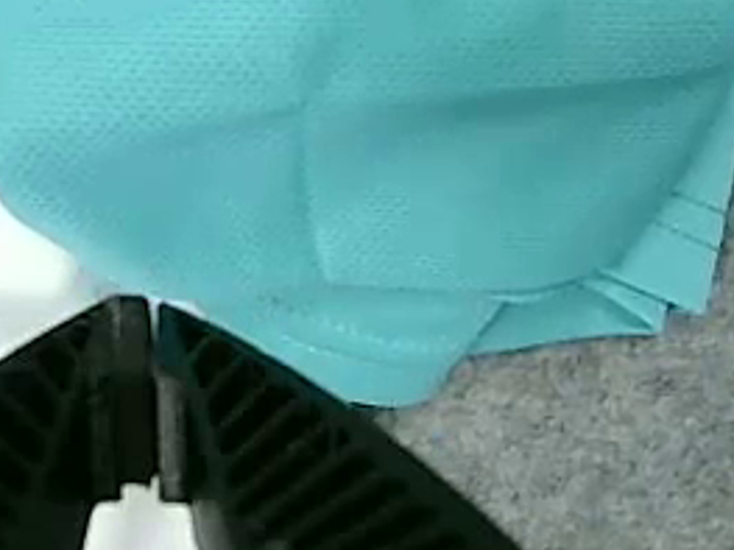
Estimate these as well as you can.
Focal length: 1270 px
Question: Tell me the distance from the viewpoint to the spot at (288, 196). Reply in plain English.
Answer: Looks like 19.6 centimeters.

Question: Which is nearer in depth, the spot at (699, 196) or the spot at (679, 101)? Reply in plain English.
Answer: The spot at (679, 101) is closer.

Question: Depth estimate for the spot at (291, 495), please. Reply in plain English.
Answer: I'd say 9.9 centimeters.

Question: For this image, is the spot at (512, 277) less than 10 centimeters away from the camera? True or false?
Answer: false

